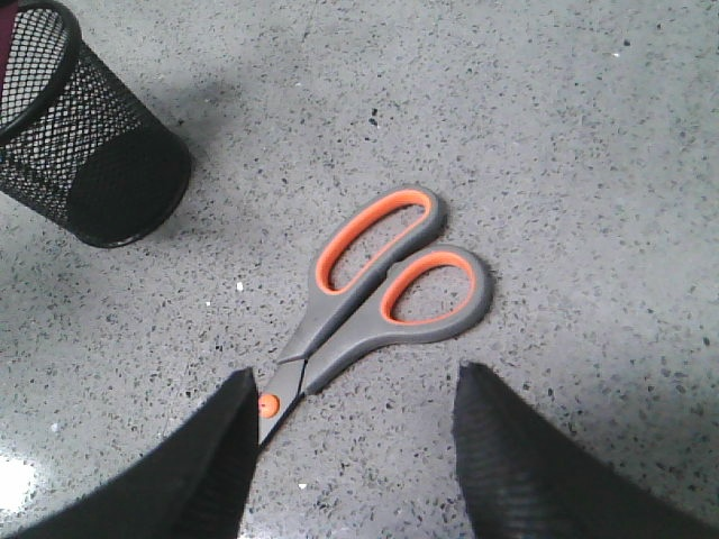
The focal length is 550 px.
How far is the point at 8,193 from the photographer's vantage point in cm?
26.6

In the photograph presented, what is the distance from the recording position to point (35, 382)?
284 millimetres

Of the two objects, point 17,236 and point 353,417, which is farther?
point 17,236

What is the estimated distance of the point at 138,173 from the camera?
286 millimetres

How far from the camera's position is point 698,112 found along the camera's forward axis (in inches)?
9.63

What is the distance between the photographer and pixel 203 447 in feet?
0.268

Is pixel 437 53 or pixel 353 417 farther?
pixel 437 53

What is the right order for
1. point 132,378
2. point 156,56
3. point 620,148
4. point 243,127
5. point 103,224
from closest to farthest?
1. point 620,148
2. point 132,378
3. point 103,224
4. point 243,127
5. point 156,56

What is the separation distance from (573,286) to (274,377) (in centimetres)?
13.3

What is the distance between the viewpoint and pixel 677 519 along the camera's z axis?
0.063 m

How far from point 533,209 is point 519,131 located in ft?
0.144

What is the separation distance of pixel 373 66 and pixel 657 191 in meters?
0.164

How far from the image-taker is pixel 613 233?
23.2cm

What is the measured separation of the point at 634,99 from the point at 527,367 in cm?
13.7

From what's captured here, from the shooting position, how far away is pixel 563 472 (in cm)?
7.4

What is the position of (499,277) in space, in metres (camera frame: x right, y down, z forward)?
(0.059, 0.009, 0.239)

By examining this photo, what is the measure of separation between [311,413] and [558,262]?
0.406 feet

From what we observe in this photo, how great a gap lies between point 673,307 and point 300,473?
161 millimetres

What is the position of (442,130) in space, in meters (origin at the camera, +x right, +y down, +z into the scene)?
(0.040, -0.065, 0.281)

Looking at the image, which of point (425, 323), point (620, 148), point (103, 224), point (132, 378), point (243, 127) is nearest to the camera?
point (425, 323)

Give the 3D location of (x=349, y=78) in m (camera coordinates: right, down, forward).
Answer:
(-0.008, -0.103, 0.315)

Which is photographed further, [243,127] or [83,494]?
[243,127]

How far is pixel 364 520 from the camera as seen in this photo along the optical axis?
0.213m
